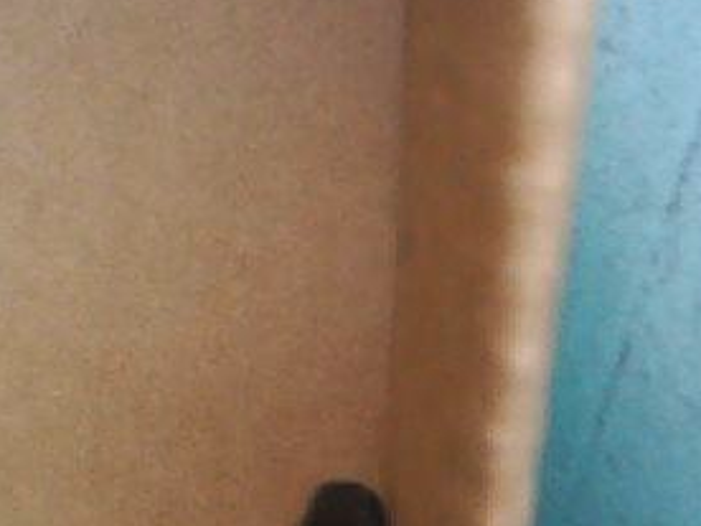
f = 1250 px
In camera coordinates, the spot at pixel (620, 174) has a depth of 27.4 centimeters.
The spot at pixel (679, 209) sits 27.1 centimeters from the camera.
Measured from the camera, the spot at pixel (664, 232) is 27.0 centimeters away.
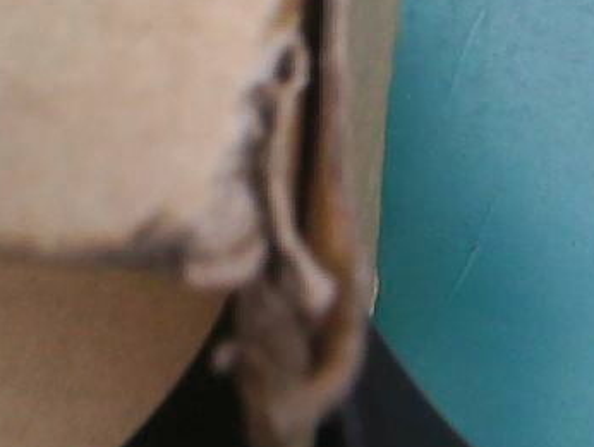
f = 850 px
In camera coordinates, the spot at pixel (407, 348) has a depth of 24.5 centimeters.
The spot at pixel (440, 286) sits 24.2 centimeters from the camera.
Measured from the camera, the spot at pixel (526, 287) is 23.8 centimeters away.
